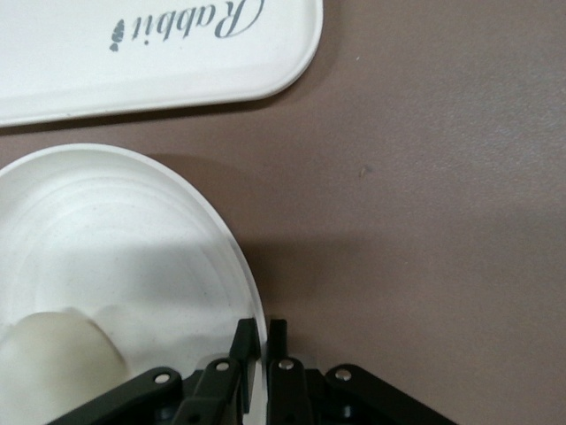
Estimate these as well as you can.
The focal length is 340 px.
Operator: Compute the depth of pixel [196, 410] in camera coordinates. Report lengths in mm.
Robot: It's 88 millimetres away.
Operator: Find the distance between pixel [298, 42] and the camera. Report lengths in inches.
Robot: Pixel [298, 42] sits about 6.2 inches away.
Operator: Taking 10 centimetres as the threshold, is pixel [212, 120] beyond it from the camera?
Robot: yep
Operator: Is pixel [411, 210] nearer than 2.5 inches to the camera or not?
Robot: nope
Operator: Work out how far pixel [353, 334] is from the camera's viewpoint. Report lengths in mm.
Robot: 160 millimetres from the camera.
